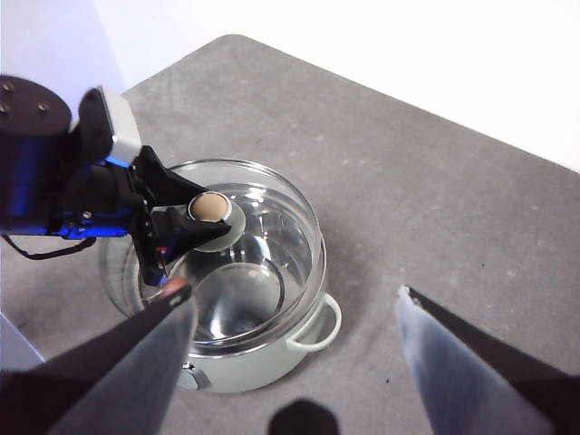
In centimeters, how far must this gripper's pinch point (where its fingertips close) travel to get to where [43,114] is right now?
25.3

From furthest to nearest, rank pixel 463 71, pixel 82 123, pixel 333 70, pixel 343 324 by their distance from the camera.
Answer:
pixel 333 70, pixel 463 71, pixel 343 324, pixel 82 123

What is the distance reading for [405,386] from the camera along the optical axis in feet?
1.684

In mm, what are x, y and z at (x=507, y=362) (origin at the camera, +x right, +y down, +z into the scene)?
(43, 30, 84)

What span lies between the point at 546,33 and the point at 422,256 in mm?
392

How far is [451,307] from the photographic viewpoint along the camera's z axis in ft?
1.894

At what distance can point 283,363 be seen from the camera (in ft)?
1.533

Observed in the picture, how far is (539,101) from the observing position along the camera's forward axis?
2.299 feet

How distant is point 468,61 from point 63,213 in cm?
69.5

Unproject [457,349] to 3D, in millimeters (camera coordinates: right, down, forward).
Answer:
(36, 30, 93)

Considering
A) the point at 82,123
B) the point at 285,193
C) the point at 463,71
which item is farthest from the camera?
the point at 463,71

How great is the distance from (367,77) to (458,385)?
877mm

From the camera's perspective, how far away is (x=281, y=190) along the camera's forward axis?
0.520 metres

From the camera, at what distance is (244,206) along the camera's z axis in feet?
1.769

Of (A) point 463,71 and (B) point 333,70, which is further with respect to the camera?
(B) point 333,70

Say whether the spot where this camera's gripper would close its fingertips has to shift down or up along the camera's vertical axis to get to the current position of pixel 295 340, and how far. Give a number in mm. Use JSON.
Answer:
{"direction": "down", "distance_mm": 106}

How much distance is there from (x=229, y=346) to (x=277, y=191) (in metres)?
0.200

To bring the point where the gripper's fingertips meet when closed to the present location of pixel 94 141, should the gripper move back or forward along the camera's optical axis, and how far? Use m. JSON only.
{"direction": "forward", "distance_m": 0.165}

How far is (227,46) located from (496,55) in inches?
24.21

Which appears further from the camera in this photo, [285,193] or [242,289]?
[242,289]

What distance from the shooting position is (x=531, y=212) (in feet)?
2.223

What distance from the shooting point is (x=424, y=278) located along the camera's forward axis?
0.606 meters

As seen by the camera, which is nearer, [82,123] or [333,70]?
[82,123]

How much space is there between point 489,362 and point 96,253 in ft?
2.153

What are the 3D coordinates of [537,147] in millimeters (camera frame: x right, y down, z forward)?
(441, -127, 753)

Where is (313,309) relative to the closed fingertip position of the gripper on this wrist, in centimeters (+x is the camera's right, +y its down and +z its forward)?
(1.8, 7.6, 31.2)

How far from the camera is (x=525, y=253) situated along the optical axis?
63.1 centimetres
